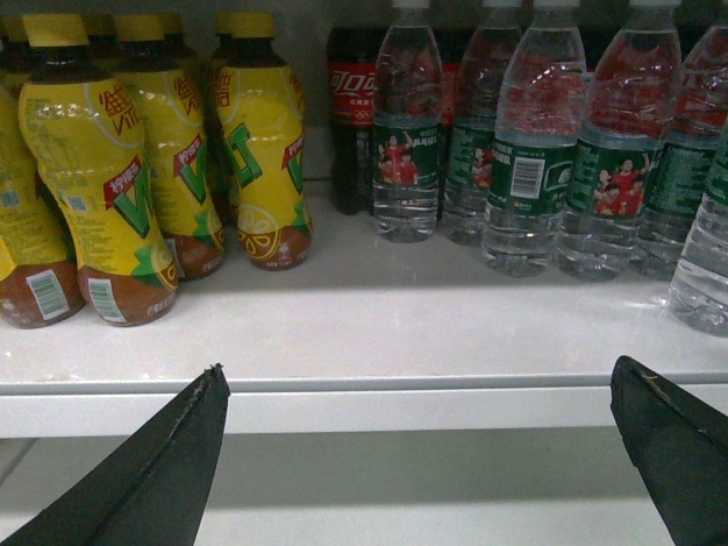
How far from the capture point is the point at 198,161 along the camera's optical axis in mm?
369

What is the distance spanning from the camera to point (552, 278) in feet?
1.335

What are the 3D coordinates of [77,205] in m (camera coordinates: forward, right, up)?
(0.299, -0.180, 0.043)

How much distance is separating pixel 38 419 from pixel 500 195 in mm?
366

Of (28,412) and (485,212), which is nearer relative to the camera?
(28,412)

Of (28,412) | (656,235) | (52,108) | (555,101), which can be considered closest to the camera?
(52,108)

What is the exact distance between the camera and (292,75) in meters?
0.359

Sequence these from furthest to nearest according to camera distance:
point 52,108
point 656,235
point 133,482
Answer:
point 656,235 > point 52,108 > point 133,482

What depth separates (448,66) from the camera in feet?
1.361

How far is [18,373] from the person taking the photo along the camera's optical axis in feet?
1.012

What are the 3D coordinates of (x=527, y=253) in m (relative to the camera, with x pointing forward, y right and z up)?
(0.397, 0.139, 0.017)

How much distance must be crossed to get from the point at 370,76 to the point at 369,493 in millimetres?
422

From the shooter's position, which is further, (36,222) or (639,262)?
(639,262)

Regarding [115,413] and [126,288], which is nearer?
[115,413]

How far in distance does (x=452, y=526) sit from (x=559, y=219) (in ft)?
1.031

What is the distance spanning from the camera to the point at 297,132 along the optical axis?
369 mm

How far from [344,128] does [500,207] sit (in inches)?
7.20

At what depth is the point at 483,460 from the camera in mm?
528

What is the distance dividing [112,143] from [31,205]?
8.1cm

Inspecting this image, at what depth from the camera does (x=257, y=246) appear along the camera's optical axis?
40.3 cm

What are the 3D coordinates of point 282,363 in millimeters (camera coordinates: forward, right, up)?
(317, -55, -62)

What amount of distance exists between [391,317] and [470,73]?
0.217 m

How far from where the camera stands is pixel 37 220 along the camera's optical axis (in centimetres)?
32.3
